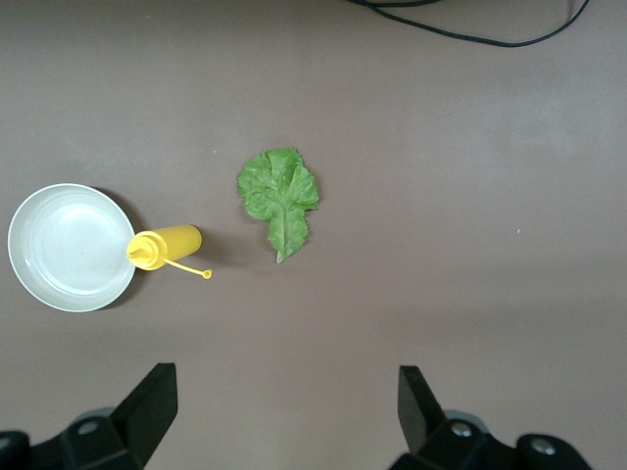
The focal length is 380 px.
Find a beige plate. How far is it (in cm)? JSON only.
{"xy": [69, 248], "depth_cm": 59.2}
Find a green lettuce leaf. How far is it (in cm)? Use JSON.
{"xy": [279, 196], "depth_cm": 56.9}
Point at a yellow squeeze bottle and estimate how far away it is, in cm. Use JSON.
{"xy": [165, 246], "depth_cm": 45.9}
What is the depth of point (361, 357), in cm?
61.1
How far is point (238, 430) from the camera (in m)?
0.629
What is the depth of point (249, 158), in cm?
57.9
